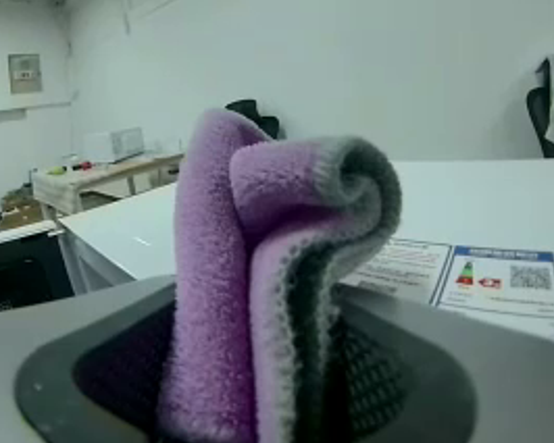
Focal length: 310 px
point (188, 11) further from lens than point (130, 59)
no
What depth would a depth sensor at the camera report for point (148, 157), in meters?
From the lens, point (148, 157) is about 2.44 meters away.
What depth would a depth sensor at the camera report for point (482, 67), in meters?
Measured from the camera, point (482, 67) is 1.29 meters away.
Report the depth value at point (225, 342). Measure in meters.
The distance from the camera to point (225, 342) is 0.09 meters.
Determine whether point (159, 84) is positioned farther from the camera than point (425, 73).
yes
